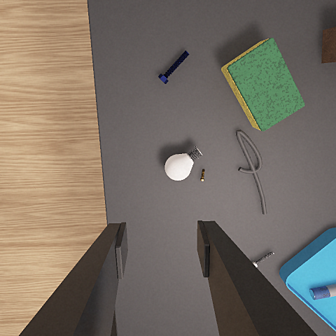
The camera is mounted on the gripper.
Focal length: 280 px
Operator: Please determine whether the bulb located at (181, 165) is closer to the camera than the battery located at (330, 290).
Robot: Yep.
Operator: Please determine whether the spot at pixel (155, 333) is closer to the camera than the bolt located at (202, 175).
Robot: Nope.
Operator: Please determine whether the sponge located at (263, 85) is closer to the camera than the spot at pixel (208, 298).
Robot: Yep.
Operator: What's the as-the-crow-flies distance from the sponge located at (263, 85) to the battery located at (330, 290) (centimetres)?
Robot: 37.7 centimetres.
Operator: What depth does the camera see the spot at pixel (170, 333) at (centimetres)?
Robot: 51.7 centimetres.
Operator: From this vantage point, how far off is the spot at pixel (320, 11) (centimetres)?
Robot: 37.0 centimetres.
